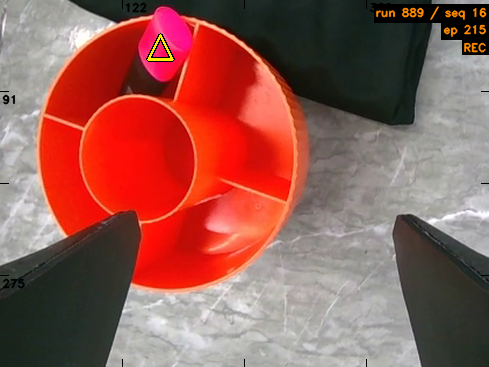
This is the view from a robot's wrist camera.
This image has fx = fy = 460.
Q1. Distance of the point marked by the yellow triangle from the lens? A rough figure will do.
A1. 23 cm

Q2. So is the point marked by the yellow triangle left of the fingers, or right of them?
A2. Left

